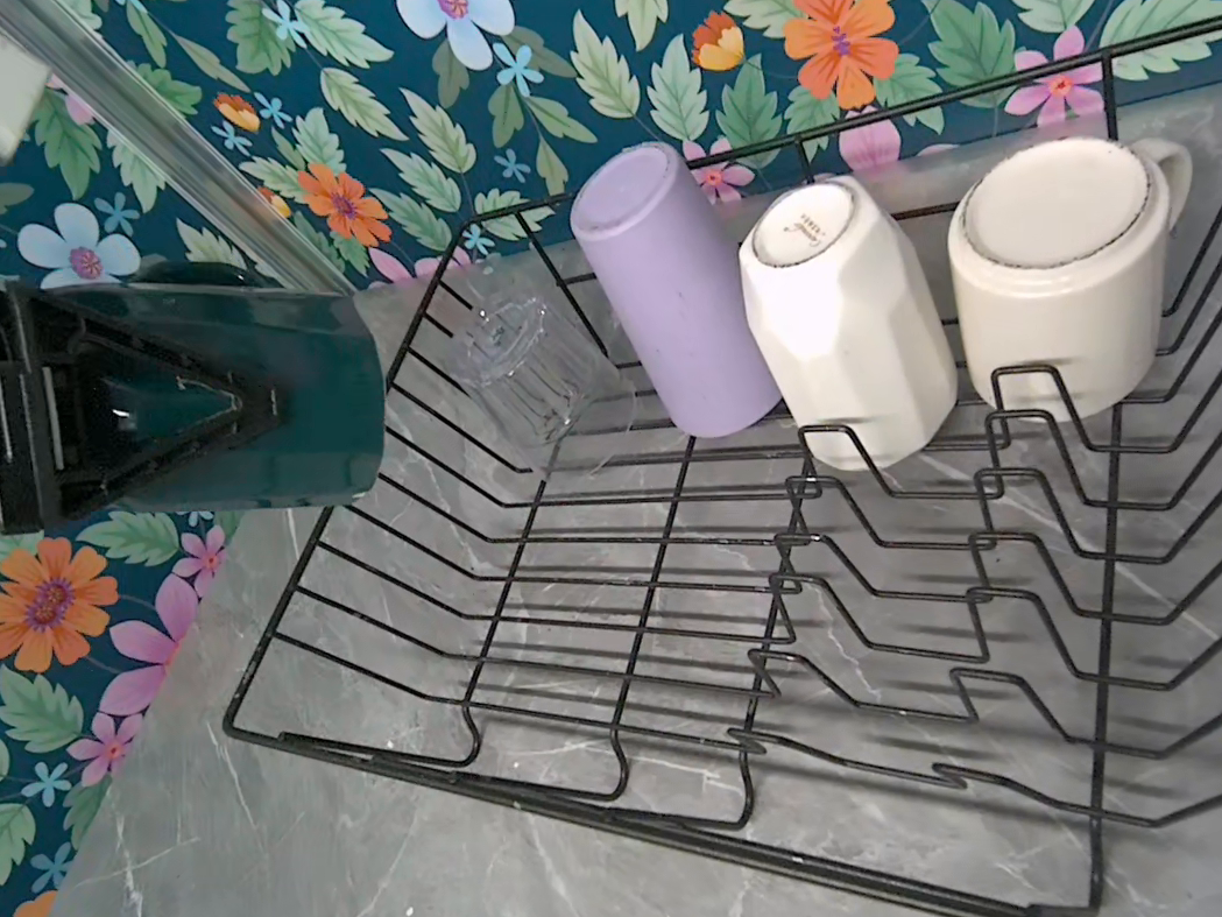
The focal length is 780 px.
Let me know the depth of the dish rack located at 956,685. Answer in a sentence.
The estimated depth of the dish rack located at 956,685 from the camera is 34.5 cm.
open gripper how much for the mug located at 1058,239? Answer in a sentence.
The true width of the mug located at 1058,239 is 8.3 cm.
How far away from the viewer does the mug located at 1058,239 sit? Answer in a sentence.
Looking through the camera, the mug located at 1058,239 is about 30.3 cm away.
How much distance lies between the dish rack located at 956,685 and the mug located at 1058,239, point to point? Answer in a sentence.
The mug located at 1058,239 lies at a distance from the dish rack located at 956,685 of about 17.4 cm.
